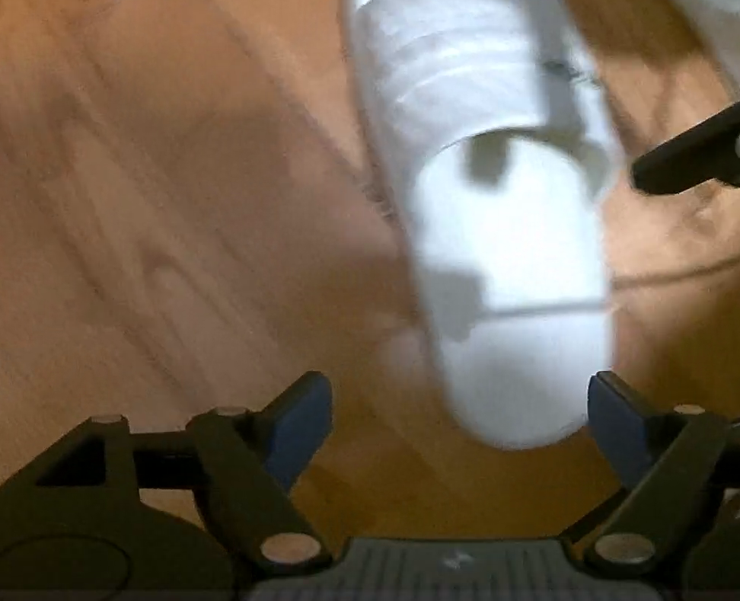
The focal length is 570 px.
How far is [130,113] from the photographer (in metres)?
0.267

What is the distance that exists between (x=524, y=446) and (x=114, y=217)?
235 mm

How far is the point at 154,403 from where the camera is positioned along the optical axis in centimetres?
27.7

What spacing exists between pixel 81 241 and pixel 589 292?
10.17 inches

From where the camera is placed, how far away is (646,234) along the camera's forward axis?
0.279 m

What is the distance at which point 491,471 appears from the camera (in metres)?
0.285

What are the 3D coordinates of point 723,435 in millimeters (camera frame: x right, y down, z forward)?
(59, 24, 81)

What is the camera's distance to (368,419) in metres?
0.281

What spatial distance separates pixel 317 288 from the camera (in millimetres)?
276

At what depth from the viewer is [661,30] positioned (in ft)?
0.892

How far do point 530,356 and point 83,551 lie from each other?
0.224 m

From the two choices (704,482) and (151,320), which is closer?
(704,482)

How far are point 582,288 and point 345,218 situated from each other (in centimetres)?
11.9

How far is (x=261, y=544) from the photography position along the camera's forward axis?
0.067 meters

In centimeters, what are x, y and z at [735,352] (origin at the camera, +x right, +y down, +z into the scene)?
(21.5, 3.5, 28.7)

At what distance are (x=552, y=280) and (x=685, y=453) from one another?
7.11 inches

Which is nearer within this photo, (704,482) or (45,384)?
(704,482)

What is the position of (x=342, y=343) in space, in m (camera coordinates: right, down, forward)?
(-0.013, 0.021, 0.278)

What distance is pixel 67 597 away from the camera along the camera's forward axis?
54 millimetres
